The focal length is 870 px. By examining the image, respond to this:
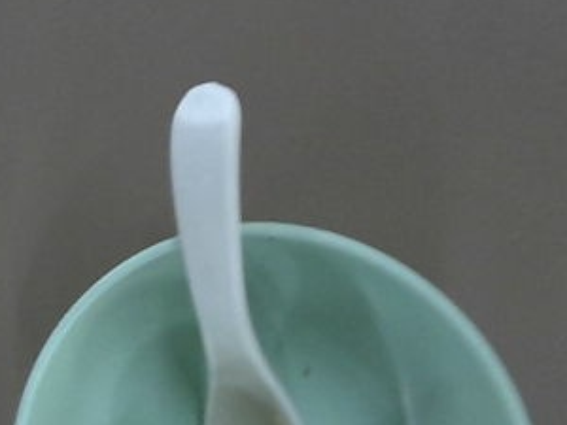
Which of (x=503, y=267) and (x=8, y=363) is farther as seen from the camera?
(x=8, y=363)

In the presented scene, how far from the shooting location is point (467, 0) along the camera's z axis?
26.6cm

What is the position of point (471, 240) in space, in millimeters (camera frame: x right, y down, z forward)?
(55, 8, 270)

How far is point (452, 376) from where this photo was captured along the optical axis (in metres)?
0.244

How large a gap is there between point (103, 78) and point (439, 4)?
0.359 feet

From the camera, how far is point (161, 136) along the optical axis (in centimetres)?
28.0

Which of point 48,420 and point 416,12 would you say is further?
point 416,12

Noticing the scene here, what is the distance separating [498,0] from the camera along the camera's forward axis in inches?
10.43

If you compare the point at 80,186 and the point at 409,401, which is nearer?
the point at 409,401

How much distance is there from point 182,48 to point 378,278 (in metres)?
0.099

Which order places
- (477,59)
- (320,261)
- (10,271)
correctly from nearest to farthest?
1. (320,261)
2. (477,59)
3. (10,271)

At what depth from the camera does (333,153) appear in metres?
0.273

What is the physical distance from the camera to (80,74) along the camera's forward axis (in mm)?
283

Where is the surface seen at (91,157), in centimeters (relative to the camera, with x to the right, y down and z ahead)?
(-6.3, -1.8, 28.3)

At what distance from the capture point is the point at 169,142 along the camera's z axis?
0.918 ft

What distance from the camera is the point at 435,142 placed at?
0.883 ft

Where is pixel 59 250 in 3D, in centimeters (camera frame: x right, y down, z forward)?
(-7.4, 1.3, 28.6)

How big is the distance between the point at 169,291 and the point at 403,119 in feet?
0.288

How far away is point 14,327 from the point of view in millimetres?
290

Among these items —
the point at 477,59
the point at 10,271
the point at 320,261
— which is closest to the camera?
the point at 320,261

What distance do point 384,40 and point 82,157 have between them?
0.343ft

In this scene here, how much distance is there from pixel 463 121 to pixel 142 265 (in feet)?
0.348

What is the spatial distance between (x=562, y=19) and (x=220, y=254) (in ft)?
0.405
